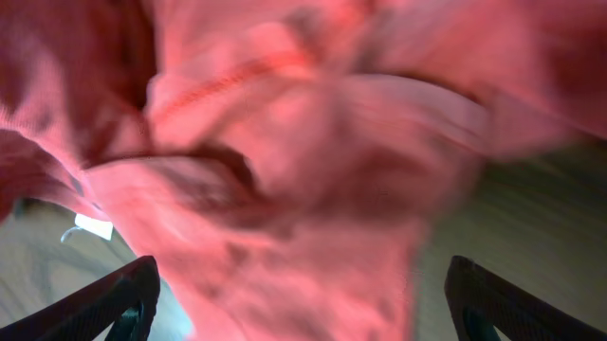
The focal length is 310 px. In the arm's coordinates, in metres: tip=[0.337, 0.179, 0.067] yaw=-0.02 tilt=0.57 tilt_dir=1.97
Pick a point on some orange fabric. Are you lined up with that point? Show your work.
Orange fabric: pixel (275, 235)
Going straight down, the gripper lands at: (333, 248)
Gap right in the image ≈ -0.029 m
Gap up in the image ≈ 0.006 m
Image right, in the arm's axes = (cos(yaw), sin(yaw)) = (cos(-0.02), sin(-0.02)) = (1.000, -0.020)
Image up, in the arm's axes = (-sin(yaw), cos(yaw)) = (0.020, 1.000)
Move = gap right · image right + gap up · image up = -0.029 · (1.000, -0.020) + 0.006 · (0.020, 1.000) = (-0.029, 0.007) m
Target = tip + move = (0.337, 0.179) + (-0.029, 0.007) = (0.308, 0.186) m
Length of the move = √((-0.029)² + 0.007²) = 0.030 m
Lined up (within 0.02 m)? 0.030 ≥ 0.02, so no
